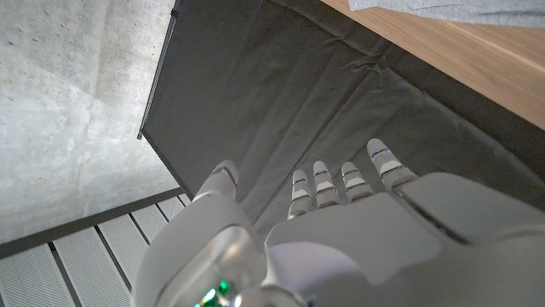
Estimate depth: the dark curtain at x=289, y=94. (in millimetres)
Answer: It's roughly 577 mm from the lens.
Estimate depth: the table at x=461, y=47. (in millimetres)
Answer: It's roughly 306 mm from the lens.
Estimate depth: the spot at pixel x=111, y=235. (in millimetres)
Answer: It's roughly 1216 mm from the lens.
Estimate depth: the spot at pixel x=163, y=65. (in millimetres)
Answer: It's roughly 850 mm from the lens.
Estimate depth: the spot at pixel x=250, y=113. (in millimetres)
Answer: It's roughly 653 mm from the lens.
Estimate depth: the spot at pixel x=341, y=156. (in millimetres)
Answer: It's roughly 527 mm from the lens.
